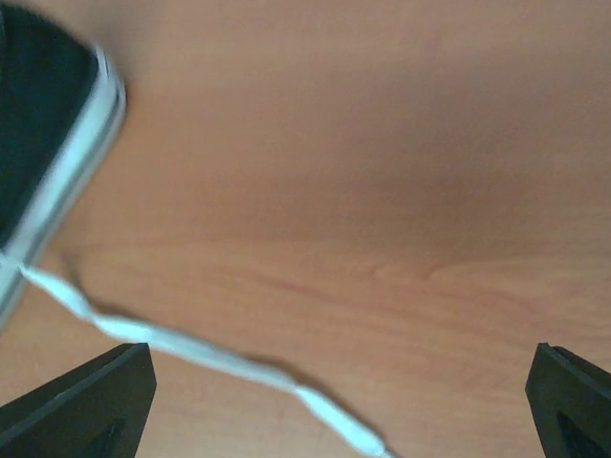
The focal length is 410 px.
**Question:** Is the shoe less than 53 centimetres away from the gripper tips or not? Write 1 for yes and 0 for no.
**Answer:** 1

